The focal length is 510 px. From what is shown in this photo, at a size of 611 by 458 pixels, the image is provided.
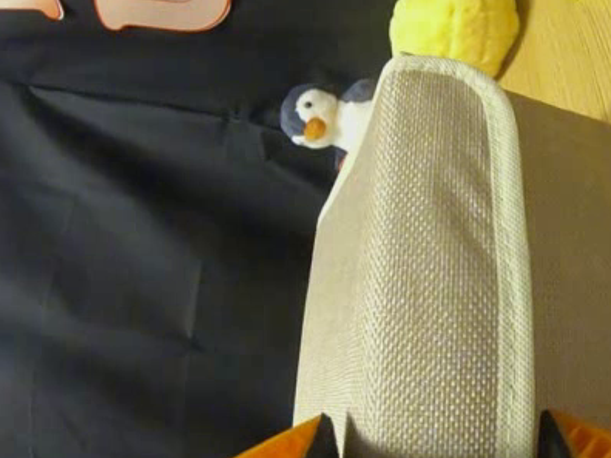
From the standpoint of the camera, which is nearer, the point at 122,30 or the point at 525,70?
the point at 525,70

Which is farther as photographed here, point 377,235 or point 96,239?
point 96,239

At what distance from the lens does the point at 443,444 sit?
0.406 ft

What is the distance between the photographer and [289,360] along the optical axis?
112.3 cm

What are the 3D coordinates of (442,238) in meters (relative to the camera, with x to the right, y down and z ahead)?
(0.041, 0.003, 0.148)

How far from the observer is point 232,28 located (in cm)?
92.4

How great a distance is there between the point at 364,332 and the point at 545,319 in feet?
0.213

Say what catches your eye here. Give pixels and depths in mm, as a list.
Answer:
- beige fabric lid (428, 318): 139 mm

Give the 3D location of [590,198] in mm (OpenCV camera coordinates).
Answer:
(113, -14, 179)

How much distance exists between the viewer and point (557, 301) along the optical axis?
15.9cm

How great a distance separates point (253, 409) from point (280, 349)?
17.1 centimetres

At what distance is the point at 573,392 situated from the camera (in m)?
0.147

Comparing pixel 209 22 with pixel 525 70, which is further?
pixel 209 22

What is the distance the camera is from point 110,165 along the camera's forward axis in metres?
1.191

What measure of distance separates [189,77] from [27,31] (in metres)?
0.450

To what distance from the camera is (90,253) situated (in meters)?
1.137

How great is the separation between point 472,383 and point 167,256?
108.8cm

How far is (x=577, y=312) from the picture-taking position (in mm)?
159
